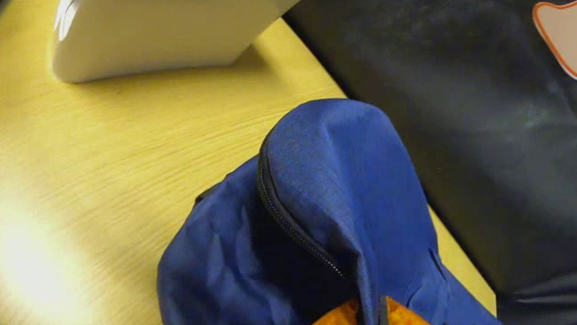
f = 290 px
Which is farther from the spot the photo was taken from, the spot at (193, 75) or the spot at (357, 34)?
Options: the spot at (357, 34) | the spot at (193, 75)
the spot at (357, 34)
I want to know how far the spot at (547, 155) is from the spot at (494, 196).
Options: 0.211 m | 0.133 m
0.133 m
Give me the difference in range between the spot at (513, 297) and the spot at (547, 155), the first being farther.
Options: 0.119 m | 0.204 m | 0.069 m
0.119 m
Please compute the straight-line distance between the spot at (357, 34) and the spot at (401, 313).
Options: 1.379 m | 0.487 m | 0.820 m | 2.322 m
0.487 m
How much distance separates the camera from the spot at (494, 196)?
Options: 0.411 m | 0.247 m
0.411 m
How far back from the lens is the spot at (401, 313)?
Options: 0.055 m | 0.102 m
0.102 m
How far into the scene is the spot at (551, 166), counting from the camera?
Options: 0.652 m | 0.326 m
0.326 m
How far is the spot at (193, 75) to the spot at (551, 166)?
Options: 0.273 m | 0.387 m | 0.778 m | 0.549 m
0.549 m
